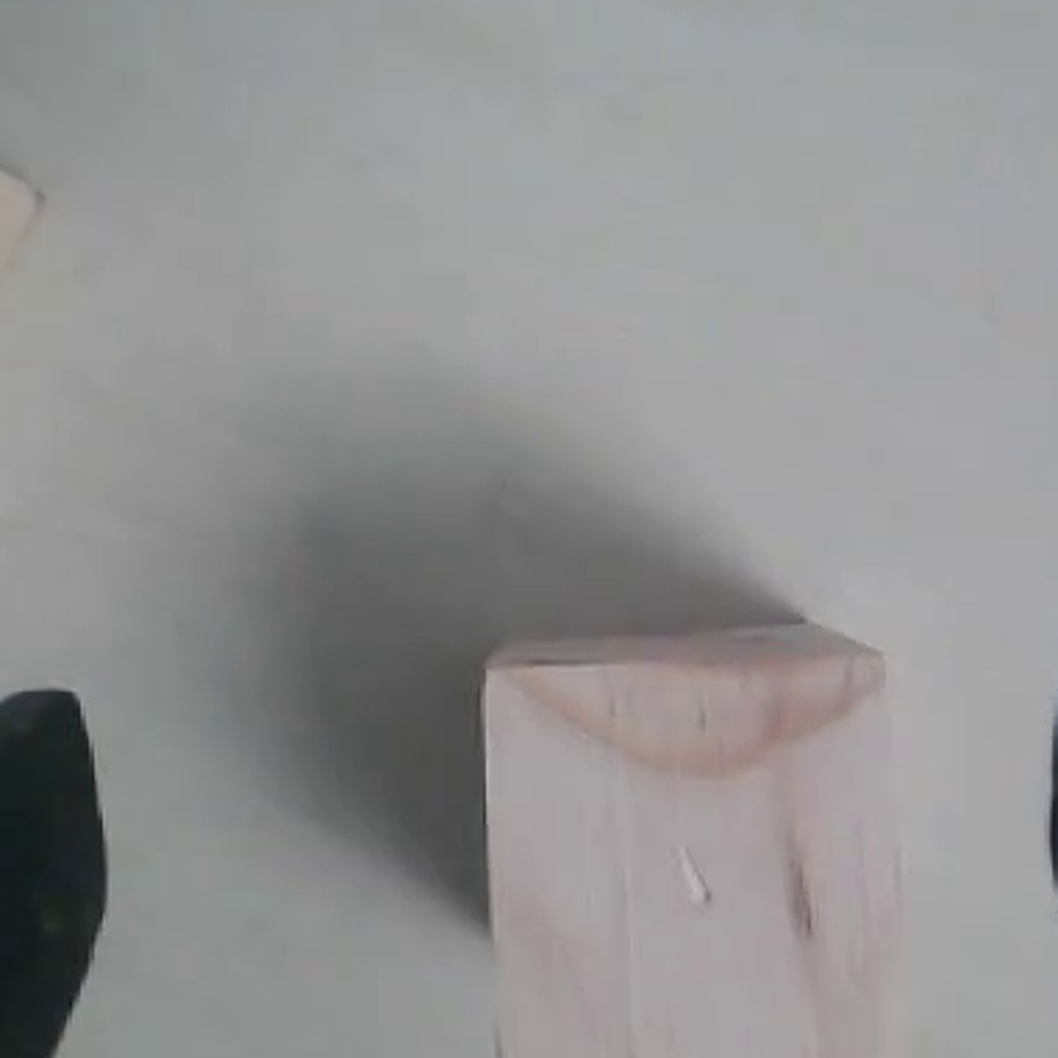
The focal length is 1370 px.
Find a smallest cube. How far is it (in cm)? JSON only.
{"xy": [695, 848], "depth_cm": 20.2}
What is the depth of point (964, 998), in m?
0.261
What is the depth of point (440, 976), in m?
0.264
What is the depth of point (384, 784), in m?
0.267
